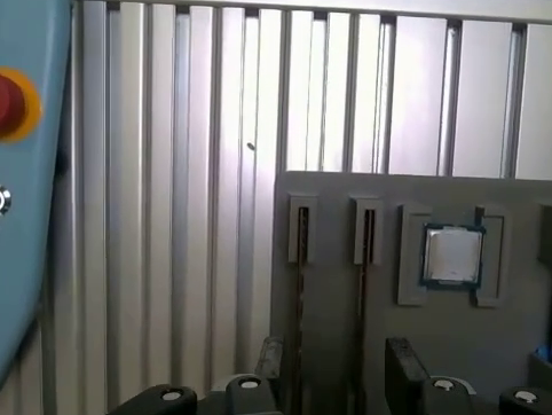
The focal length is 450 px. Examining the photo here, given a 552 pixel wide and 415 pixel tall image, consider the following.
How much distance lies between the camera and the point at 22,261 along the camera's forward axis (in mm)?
247

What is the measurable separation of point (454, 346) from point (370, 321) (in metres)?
0.055

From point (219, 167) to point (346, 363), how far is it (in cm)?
14.1

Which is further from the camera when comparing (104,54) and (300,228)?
(104,54)

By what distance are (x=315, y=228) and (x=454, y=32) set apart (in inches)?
5.63

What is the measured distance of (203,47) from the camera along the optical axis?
0.882ft

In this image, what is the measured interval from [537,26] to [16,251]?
321 millimetres

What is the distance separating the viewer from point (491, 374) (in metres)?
0.267

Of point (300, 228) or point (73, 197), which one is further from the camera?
point (73, 197)

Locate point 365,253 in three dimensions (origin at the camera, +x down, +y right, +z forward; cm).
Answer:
(2.6, 5.0, 24.7)

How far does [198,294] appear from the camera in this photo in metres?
0.278

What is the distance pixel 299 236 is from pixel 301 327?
0.192 ft

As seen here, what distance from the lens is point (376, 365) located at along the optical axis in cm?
26.8

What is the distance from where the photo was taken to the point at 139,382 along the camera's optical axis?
0.925 ft

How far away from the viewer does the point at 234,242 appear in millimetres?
275

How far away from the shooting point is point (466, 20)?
0.864 feet

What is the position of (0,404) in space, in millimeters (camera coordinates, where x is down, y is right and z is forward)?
(123, -172, 286)

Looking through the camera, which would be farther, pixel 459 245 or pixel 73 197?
pixel 73 197

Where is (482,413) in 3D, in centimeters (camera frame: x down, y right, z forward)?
(5.1, 5.1, 10.6)

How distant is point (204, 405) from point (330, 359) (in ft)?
0.562

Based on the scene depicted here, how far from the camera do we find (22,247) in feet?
0.807
